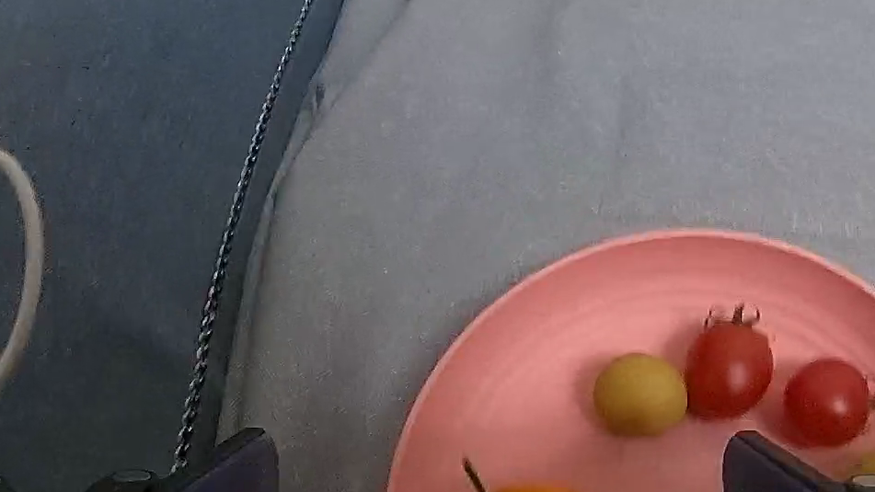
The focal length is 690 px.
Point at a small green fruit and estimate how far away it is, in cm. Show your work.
Position in the image: (638, 393)
Endpoints: (593, 394), (686, 394)
Span in pixels = 686 - 593 = 93 px
True span ≈ 3.1 cm
Depth = focal length · true span / span in pixels = 690 · 3.1 / 93 = 23.0 cm
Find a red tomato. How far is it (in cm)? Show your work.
Position in the image: (731, 360)
Endpoints: (721, 316), (735, 416)
Span in pixels = √((735 - 721)² + (416 - 316)²) = 101 px
True span ≈ 3.4 cm
Depth = focal length · true span / span in pixels = 690 · 3.4 / 101 = 23.2 cm
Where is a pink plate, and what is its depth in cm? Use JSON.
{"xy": [505, 401], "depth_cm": 23.3}
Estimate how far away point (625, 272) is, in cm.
24.4
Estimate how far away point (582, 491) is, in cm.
22.2
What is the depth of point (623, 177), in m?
0.288
